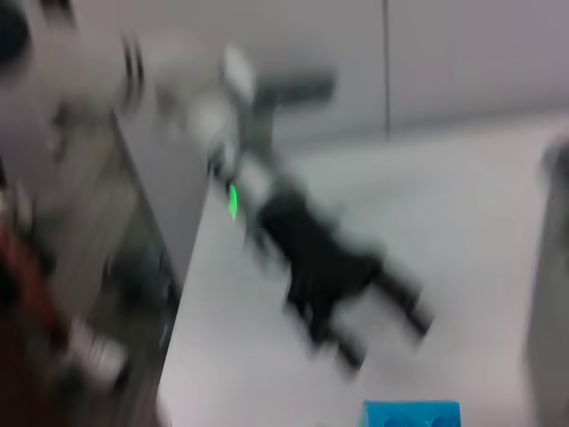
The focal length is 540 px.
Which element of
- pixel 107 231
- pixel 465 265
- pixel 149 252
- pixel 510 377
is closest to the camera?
pixel 510 377

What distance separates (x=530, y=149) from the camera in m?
0.681

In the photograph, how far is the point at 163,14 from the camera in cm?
71.7

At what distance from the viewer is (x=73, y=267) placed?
181.7 centimetres

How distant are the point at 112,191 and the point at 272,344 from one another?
172.7 cm

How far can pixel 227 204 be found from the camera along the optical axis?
70.7cm

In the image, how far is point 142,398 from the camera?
1381mm

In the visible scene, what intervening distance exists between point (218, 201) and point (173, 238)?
27.5cm

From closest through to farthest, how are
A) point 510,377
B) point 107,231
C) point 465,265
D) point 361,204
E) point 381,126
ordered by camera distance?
point 510,377
point 465,265
point 361,204
point 381,126
point 107,231

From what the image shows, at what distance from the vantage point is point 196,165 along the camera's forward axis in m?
0.862

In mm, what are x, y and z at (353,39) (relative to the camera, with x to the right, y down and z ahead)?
(86, -239, 735)

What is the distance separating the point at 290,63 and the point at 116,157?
5.615 feet

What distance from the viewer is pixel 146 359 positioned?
1473 millimetres

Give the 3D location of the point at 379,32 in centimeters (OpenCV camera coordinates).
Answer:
(12.0, -24.7, 72.9)

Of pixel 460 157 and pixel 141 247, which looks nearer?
pixel 460 157

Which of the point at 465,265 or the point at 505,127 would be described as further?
the point at 505,127

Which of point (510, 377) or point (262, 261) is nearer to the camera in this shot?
point (510, 377)

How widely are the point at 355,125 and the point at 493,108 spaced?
201 mm

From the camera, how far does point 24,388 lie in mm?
1092

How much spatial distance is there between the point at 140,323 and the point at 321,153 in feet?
3.368

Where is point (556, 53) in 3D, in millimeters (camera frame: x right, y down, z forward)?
(362, -220, 739)

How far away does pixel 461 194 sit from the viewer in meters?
0.642

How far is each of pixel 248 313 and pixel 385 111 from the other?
39.6cm
